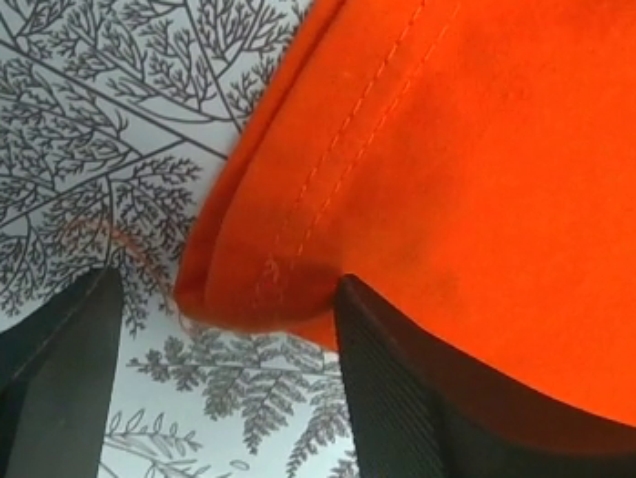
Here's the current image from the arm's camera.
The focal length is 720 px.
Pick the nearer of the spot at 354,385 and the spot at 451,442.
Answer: The spot at 451,442, by the look of it.
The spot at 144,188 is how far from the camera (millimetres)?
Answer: Somewhere near 140 millimetres.
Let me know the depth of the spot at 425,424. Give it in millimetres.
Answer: 82 millimetres from the camera.
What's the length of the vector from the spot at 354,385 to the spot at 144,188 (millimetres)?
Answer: Roughly 56 millimetres.
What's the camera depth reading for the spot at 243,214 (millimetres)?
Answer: It's roughly 142 millimetres from the lens.
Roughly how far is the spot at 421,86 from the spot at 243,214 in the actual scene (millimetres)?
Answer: I get 42 millimetres.
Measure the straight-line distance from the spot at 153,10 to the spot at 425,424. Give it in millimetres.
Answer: Roughly 84 millimetres in a straight line.
